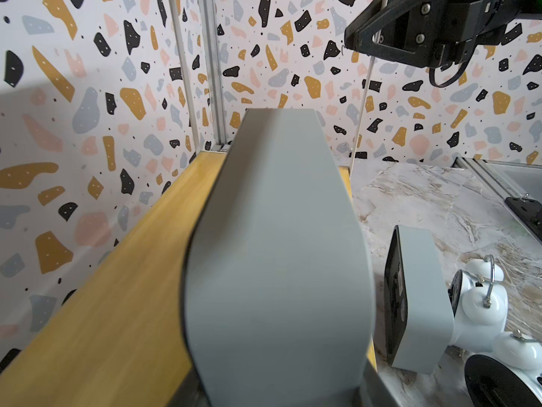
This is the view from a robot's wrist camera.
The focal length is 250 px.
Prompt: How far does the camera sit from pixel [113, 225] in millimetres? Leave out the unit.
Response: 418

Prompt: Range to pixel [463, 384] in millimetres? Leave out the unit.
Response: 271

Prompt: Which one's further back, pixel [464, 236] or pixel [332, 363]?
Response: pixel [464, 236]

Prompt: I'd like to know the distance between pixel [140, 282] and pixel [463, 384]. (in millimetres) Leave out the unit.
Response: 352

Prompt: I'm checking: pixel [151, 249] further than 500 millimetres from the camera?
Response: no

